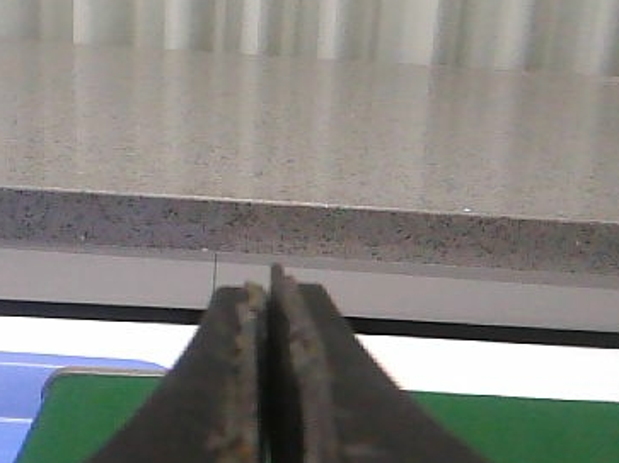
The z-distance from the camera to the spot at (340, 40) is 1.055 metres.
The spot at (333, 232) has a depth from the camera of 0.580 metres.
Between the spot at (340, 48) and the spot at (457, 234), the one more in the foreground is the spot at (457, 234).
The z-distance from the camera to the spot at (520, 322) is 0.623 metres.
The spot at (536, 14) and the spot at (485, 288) differ in depth, and the closer of them is the spot at (485, 288).
